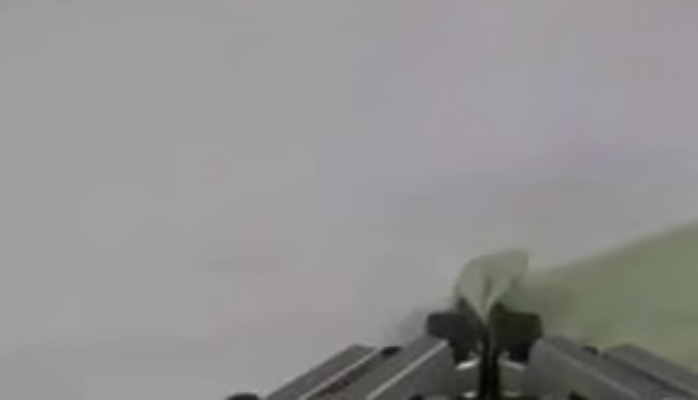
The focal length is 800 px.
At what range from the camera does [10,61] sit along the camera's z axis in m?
0.32

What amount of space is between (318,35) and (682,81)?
15.9cm

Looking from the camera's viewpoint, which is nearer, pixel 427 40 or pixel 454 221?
pixel 454 221

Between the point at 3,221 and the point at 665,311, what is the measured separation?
0.20 meters

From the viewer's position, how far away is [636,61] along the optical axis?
1.118ft

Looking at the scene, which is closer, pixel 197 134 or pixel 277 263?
pixel 277 263

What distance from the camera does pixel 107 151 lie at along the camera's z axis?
0.28m

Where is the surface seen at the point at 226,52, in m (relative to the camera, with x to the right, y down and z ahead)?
(-0.049, -0.060, 0.329)

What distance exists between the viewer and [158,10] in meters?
0.35

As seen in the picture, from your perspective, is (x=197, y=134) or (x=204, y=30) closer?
(x=197, y=134)

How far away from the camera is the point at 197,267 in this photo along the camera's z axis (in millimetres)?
244

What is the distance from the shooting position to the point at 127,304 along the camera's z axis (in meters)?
0.23

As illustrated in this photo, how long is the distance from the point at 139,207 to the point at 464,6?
0.605 ft

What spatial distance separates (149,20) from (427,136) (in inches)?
5.27

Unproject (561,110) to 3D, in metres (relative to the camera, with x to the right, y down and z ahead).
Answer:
(0.085, -0.036, 0.310)

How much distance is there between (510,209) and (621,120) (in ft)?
0.25

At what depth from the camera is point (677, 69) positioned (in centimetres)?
33.8

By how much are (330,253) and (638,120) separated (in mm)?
143

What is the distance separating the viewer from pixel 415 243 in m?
0.26

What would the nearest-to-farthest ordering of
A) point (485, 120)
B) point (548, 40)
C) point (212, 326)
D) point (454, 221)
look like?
point (212, 326), point (454, 221), point (485, 120), point (548, 40)

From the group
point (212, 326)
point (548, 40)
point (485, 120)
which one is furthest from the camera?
point (548, 40)

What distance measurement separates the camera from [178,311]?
0.23 metres

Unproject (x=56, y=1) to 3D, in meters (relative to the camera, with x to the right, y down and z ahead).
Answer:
(-0.124, -0.086, 0.350)
